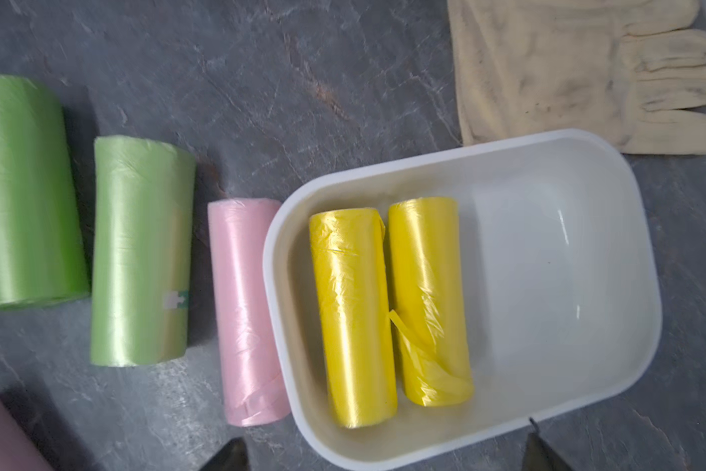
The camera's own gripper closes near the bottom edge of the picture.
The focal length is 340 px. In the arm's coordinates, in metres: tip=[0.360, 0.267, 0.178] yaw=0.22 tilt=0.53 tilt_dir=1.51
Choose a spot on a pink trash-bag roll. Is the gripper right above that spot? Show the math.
Pink trash-bag roll: pixel (255, 394)
Where the gripper would land: (354, 366)
Error right in the image ≈ -0.058 m
Error up in the image ≈ -0.014 m
Image right, in the arm's axes = (cos(yaw), sin(yaw)) = (cos(0.22), sin(0.22)) = (0.976, 0.218)
Image up, in the arm's axes = (-sin(yaw), cos(yaw)) = (-0.218, 0.976)
Move = error right * image right + error up * image up = -0.058 * (0.976, 0.218) + (-0.014) * (-0.218, 0.976) = (-0.054, -0.026) m
Target = tip + move = (0.360, 0.267) + (-0.054, -0.026) = (0.306, 0.241) m
Length of the move = sqrt((-0.054)^2 + (-0.026)^2) = 0.060 m
Lined up (within 0.02 m)? 0.060 >= 0.02, so no
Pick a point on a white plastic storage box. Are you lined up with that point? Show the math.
White plastic storage box: pixel (562, 299)
Where the gripper would land: (354, 366)
Error right in the image ≈ 0.173 m
Error up in the image ≈ 0.036 m
Image right, in the arm's axes = (cos(yaw), sin(yaw)) = (cos(0.22), sin(0.22)) = (0.976, 0.218)
Image up, in the arm's axes = (-sin(yaw), cos(yaw)) = (-0.218, 0.976)
Move = error right * image right + error up * image up = 0.173 * (0.976, 0.218) + 0.036 * (-0.218, 0.976) = (0.161, 0.073) m
Target = tip + move = (0.360, 0.267) + (0.161, 0.073) = (0.521, 0.340) m
Length of the move = sqrt(0.161^2 + 0.073^2) = 0.177 m
Lined up (within 0.02 m)? 0.177 >= 0.02, so no
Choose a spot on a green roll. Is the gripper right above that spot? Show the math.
Green roll: pixel (1, 114)
Where the gripper would land: (354, 366)
Error right in the image ≈ -0.205 m
Error up in the image ≈ 0.137 m
Image right, in the arm's axes = (cos(yaw), sin(yaw)) = (cos(0.22), sin(0.22)) = (0.976, 0.218)
Image up, in the arm's axes = (-sin(yaw), cos(yaw)) = (-0.218, 0.976)
Move = error right * image right + error up * image up = -0.205 * (0.976, 0.218) + 0.137 * (-0.218, 0.976) = (-0.230, 0.089) m
Target = tip + move = (0.360, 0.267) + (-0.230, 0.089) = (0.130, 0.356) m
Length of the move = sqrt((-0.230)^2 + 0.089^2) = 0.247 m
Lined up (within 0.02 m)? 0.247 >= 0.02, so no
